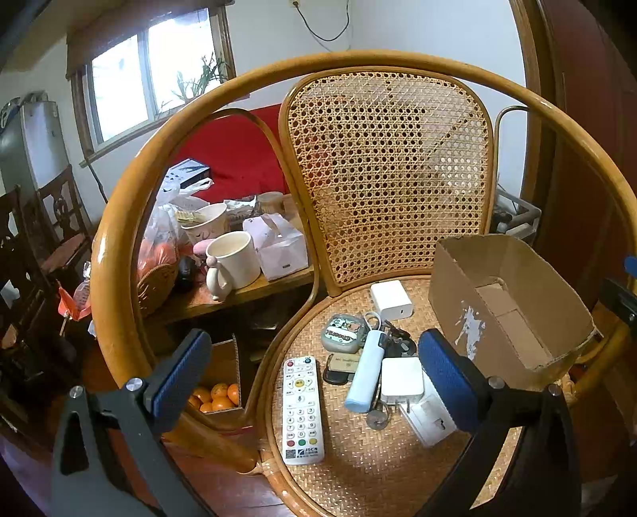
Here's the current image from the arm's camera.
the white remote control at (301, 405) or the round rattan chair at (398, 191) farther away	round rattan chair
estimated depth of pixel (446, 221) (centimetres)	39.9
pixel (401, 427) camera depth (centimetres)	21.7
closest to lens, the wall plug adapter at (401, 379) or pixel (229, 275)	wall plug adapter at (401, 379)
